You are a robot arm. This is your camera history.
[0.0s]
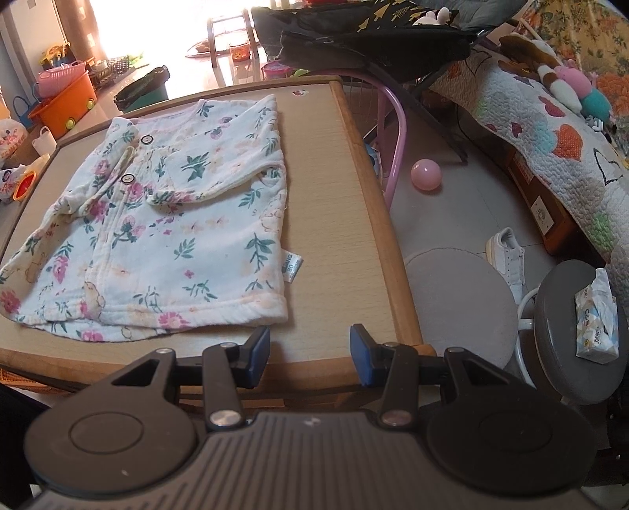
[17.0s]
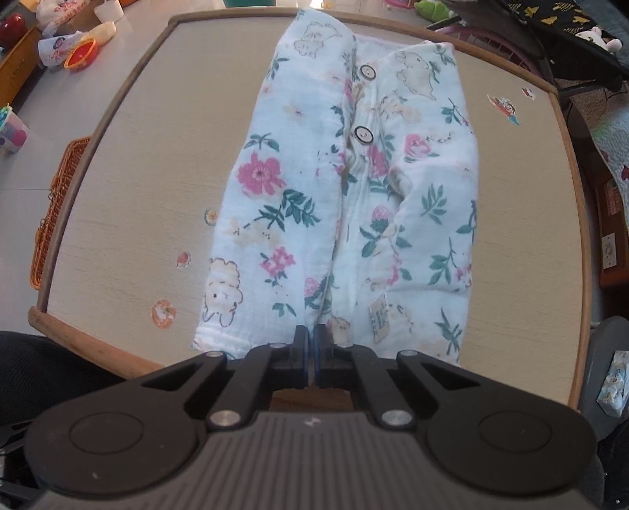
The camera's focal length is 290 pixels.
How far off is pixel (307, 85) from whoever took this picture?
18.1 cm.
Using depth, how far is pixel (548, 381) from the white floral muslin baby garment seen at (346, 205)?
21.5 cm.
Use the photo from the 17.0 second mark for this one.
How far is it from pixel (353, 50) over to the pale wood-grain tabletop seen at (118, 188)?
22.9 cm.
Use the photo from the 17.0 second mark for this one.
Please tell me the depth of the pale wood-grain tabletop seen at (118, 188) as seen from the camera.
19.6 cm.
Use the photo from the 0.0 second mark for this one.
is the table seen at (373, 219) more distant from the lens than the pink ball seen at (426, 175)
No.
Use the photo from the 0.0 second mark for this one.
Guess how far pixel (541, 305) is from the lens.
40.4 cm.
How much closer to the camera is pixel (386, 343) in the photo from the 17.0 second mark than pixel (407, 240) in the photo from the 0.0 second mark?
60.7 cm.
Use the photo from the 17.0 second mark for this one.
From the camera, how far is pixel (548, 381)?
16.3 cm.
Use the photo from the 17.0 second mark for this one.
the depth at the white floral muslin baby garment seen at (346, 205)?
17.9 cm.
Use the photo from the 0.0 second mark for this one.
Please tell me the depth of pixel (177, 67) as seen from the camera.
167.9 cm.
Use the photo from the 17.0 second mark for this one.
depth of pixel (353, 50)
20.1 cm.
